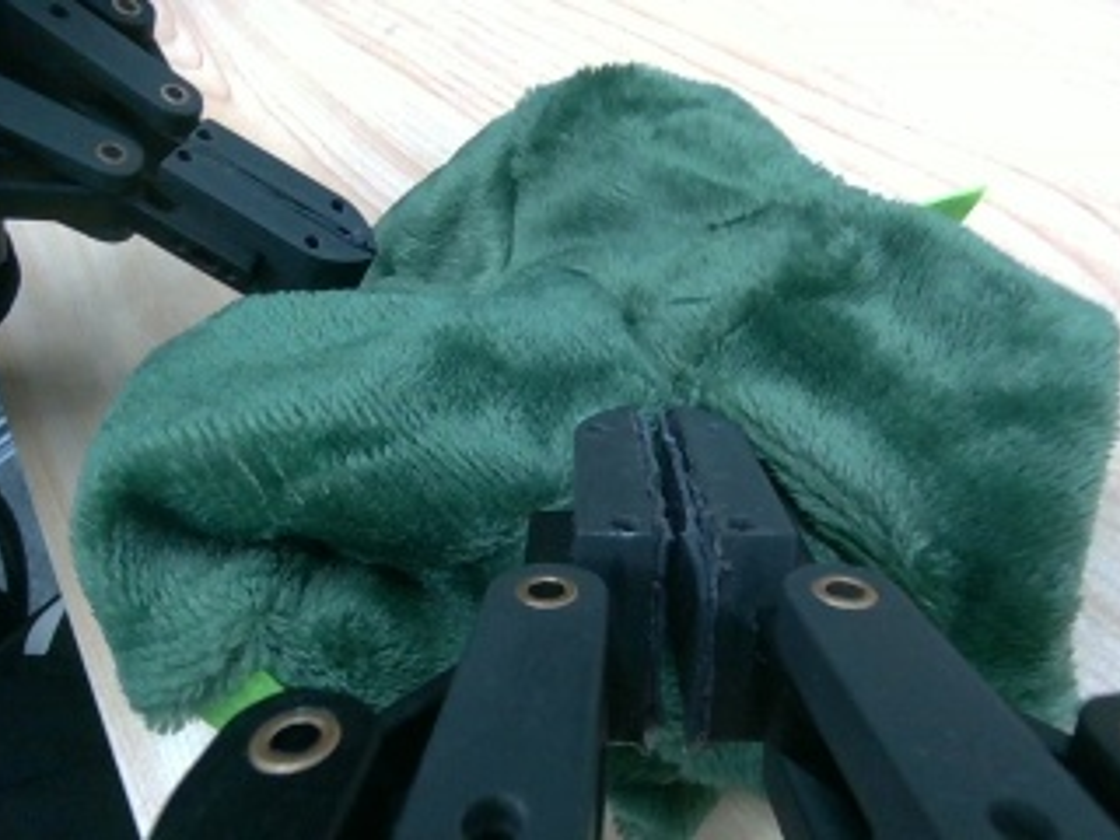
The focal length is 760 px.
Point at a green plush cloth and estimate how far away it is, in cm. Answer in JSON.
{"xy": [631, 260], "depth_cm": 13.2}
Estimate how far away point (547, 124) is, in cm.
17.0
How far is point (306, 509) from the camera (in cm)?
9.3
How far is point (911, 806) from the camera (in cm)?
4.7
